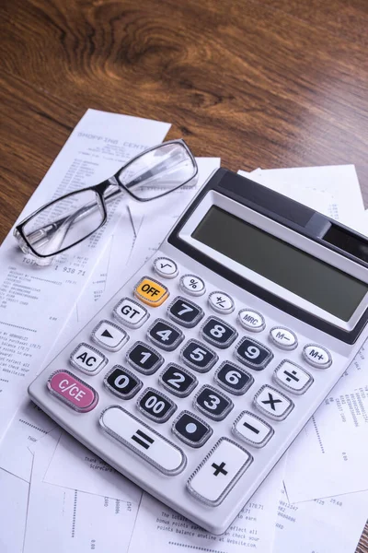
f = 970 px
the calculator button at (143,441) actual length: 0.055 m
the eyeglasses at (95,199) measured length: 0.133 m
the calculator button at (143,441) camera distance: 0.539 m
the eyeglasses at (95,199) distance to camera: 0.666 m
